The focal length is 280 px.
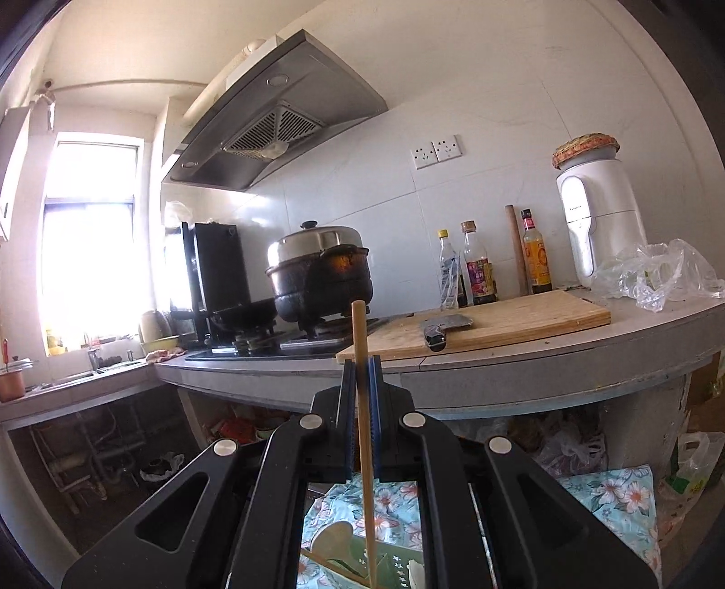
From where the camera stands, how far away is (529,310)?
0.439 metres

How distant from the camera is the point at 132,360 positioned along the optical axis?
118.0 centimetres

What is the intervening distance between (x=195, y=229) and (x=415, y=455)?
4.614ft

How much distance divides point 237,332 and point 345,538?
0.824 metres

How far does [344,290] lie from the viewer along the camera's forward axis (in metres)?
0.662

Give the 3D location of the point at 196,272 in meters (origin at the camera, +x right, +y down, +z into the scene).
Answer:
(-0.766, -0.125, 1.153)

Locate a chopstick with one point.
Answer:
(363,389)

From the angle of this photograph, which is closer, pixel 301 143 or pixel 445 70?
pixel 445 70

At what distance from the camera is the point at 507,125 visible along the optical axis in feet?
2.293

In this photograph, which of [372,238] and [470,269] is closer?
[470,269]

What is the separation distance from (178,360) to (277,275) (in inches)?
24.75

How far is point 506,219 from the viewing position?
76.1 cm

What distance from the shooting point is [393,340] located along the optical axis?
0.481 meters

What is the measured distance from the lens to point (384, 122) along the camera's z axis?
0.917 m

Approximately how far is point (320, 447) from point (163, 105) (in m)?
2.578

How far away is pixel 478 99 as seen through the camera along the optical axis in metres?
0.726

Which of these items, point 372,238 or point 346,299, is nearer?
point 346,299

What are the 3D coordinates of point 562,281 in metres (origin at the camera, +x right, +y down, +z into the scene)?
(0.623, -0.056, 0.689)
